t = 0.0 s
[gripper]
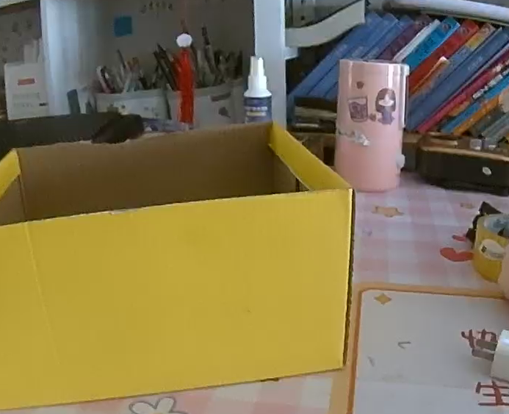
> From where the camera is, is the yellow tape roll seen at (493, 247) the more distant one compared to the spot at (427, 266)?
Nope.
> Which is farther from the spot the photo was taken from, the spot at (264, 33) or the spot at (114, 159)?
The spot at (264, 33).
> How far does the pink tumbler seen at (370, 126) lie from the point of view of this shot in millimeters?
639 millimeters.
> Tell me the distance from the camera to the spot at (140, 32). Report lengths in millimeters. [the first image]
1091 millimeters.
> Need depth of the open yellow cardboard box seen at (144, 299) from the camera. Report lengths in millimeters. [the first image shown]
288 millimeters.
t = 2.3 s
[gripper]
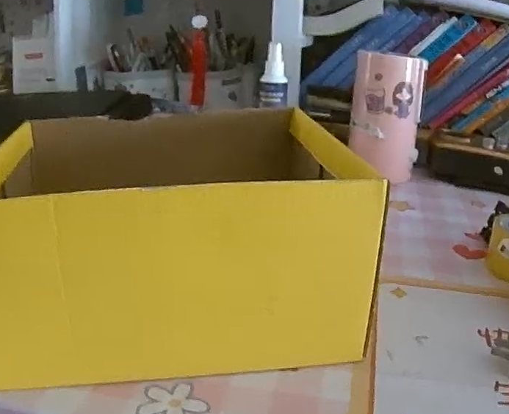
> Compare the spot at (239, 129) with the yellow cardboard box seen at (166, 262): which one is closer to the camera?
The yellow cardboard box seen at (166, 262).
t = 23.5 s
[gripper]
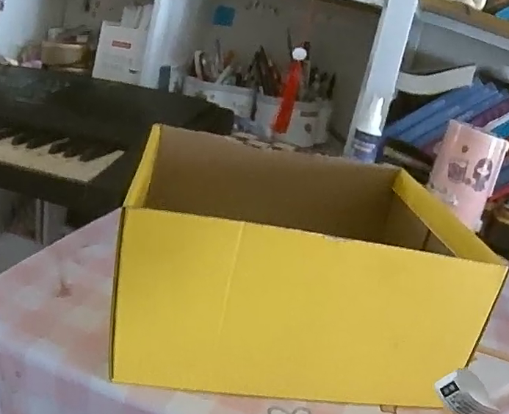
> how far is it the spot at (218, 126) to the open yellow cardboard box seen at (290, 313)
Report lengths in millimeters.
573 millimeters.
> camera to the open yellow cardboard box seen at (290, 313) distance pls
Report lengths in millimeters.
307 millimeters.
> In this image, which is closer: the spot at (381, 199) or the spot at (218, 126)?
The spot at (381, 199).
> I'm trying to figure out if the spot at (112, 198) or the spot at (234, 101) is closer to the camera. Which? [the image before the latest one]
The spot at (112, 198).
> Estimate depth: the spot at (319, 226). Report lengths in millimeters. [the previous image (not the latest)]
284 millimeters.
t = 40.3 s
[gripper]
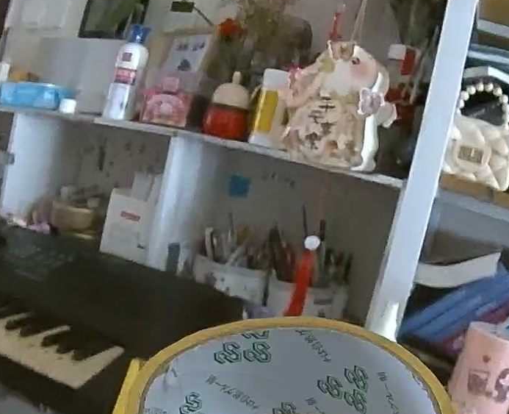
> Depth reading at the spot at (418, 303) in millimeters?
798 millimeters.
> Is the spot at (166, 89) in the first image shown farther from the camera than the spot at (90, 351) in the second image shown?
Yep.
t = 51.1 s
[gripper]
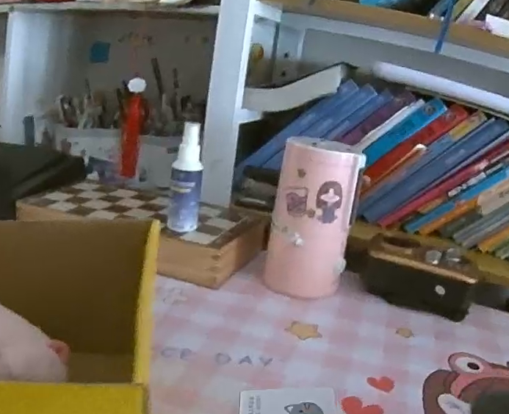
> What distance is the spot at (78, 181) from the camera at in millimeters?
757 millimeters.
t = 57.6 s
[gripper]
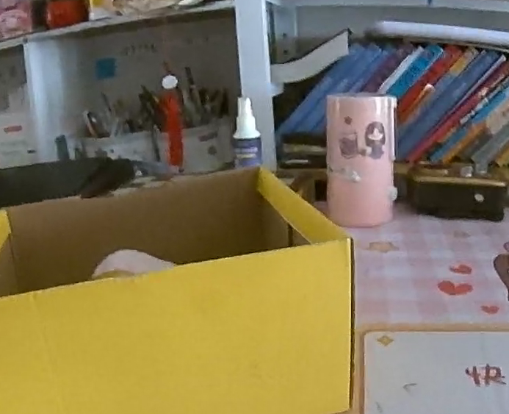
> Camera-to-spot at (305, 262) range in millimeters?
286 millimeters.
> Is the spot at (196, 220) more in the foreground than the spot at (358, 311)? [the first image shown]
Yep.
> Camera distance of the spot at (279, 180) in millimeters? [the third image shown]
494 millimeters.
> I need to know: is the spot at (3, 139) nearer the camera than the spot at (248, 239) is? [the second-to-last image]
Nope.
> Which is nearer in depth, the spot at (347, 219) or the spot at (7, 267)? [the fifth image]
The spot at (7, 267).
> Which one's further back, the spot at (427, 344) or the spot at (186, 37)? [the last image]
The spot at (186, 37).
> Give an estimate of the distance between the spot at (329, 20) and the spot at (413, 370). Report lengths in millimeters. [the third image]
865 millimeters.
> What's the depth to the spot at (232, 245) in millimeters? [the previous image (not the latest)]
588 millimeters.
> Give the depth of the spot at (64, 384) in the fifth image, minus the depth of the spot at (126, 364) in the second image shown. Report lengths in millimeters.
-98 millimeters.
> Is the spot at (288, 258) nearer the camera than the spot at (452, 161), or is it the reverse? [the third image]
The spot at (288, 258).
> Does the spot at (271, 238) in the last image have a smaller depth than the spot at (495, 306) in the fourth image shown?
Yep.
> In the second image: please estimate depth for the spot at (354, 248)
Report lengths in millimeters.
294 millimeters.
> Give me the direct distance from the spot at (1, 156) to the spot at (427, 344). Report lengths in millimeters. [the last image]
893 millimeters.
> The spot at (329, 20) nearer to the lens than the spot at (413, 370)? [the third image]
Nope.
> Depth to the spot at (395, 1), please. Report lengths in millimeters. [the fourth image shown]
922 millimeters.
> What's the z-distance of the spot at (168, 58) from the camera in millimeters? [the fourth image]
1135 millimeters.
